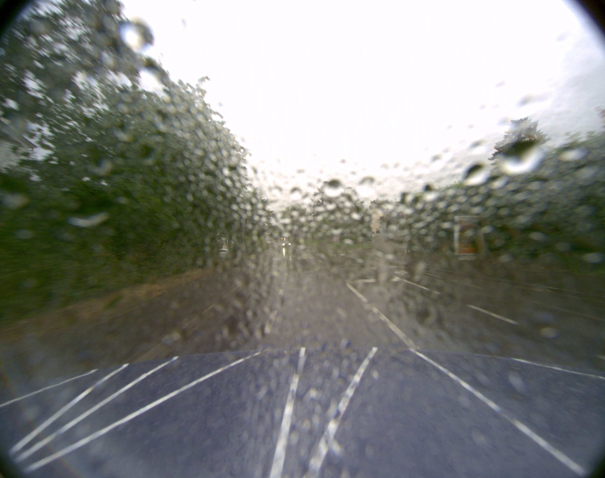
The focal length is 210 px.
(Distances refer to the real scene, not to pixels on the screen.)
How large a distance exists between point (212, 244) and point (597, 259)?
43.6 feet

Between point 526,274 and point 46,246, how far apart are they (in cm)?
1264

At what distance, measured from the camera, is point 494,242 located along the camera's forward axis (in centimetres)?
985

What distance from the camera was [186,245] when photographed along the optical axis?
8037 millimetres

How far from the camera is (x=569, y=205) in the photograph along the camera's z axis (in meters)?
6.71

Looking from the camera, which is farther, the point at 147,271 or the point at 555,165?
the point at 555,165

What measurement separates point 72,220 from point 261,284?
5401mm

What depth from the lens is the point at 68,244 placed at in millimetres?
4492

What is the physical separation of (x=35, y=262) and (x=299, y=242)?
69415 millimetres

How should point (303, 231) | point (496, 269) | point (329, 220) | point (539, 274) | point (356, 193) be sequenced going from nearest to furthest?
1. point (539, 274)
2. point (496, 269)
3. point (329, 220)
4. point (356, 193)
5. point (303, 231)

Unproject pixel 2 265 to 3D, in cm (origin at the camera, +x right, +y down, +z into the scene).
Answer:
(-464, 37, 327)

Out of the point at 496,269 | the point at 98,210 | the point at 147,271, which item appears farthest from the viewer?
the point at 496,269

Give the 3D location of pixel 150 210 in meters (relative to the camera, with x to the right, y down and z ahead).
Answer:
(-4.62, -0.92, 6.40)

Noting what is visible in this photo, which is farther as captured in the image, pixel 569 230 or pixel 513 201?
pixel 513 201

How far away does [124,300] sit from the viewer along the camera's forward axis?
5025 millimetres

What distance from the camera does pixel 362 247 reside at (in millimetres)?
27492

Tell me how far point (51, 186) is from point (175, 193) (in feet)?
12.7

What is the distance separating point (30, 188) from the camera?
17.9 ft

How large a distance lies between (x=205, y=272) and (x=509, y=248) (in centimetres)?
1324

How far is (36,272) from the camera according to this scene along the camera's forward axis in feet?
12.2

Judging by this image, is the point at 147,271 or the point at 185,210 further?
the point at 185,210

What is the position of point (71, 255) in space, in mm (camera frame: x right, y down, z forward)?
(-4677, 285, 4280)

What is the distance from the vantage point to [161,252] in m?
6.79
